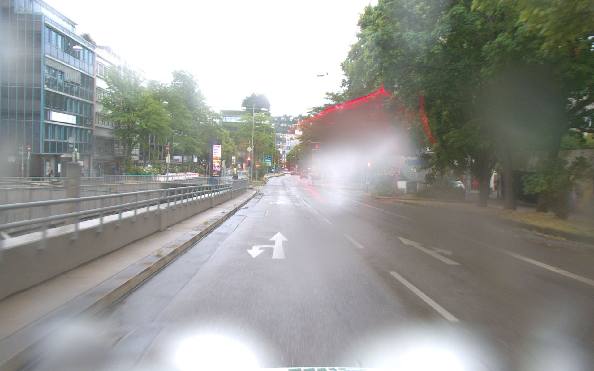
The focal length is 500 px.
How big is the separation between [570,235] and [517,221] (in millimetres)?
3563

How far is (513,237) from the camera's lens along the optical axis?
14.2 m

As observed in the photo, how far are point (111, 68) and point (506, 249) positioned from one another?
58992 millimetres

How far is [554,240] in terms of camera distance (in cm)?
1347

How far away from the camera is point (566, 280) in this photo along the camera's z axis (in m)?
7.92

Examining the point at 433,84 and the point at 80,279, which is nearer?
the point at 80,279

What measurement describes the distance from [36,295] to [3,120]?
51.1 m

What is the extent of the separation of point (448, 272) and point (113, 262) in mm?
5391

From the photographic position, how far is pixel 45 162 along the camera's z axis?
5111 centimetres

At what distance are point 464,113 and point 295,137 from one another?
168 feet

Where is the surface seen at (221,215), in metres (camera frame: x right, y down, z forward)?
(-2.86, 1.10, 17.65)

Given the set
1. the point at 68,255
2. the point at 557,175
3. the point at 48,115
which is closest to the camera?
the point at 68,255

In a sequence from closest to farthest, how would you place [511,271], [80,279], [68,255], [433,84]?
[80,279]
[68,255]
[511,271]
[433,84]

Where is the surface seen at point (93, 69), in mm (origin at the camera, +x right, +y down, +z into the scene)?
(-26205, -13588, 62749)

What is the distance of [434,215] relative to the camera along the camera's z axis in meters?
22.5

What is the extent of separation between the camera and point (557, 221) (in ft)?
49.9

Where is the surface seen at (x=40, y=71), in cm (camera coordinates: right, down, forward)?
(-2556, -1039, 4891)

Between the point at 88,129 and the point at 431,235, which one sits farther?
the point at 88,129

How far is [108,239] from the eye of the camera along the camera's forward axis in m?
8.61

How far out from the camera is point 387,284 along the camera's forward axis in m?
7.35

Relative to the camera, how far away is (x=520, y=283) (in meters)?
7.65

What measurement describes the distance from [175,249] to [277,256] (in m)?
1.95
